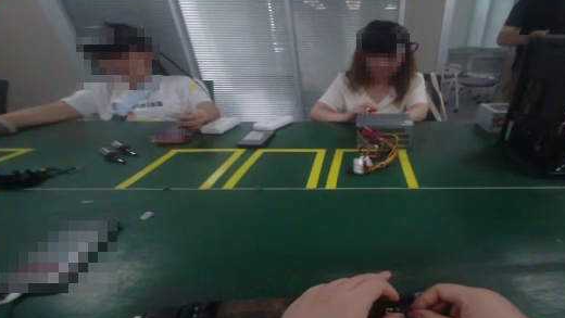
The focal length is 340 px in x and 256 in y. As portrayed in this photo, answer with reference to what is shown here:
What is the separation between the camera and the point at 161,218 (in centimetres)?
63.9

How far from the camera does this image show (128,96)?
149.0 centimetres

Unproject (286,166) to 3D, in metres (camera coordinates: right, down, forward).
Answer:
(0.016, 0.026, 0.817)

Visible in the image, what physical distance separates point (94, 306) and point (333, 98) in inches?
46.44

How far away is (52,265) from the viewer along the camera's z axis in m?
0.54

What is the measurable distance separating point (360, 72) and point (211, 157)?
2.275 feet

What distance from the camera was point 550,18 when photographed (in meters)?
1.50

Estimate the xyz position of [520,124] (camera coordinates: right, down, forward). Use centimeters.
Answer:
(58.7, -12.0, 74.3)

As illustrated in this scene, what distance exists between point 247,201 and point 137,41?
118.8 cm

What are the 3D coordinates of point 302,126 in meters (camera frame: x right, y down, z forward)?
(0.083, -0.158, 1.283)

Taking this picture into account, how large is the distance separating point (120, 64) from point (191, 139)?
656mm

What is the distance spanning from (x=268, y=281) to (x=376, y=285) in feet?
0.58

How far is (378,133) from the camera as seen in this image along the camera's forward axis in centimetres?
81.6

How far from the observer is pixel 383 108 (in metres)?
1.34

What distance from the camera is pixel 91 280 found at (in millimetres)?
489

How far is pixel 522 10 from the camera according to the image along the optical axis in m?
1.59

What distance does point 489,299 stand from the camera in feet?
0.85
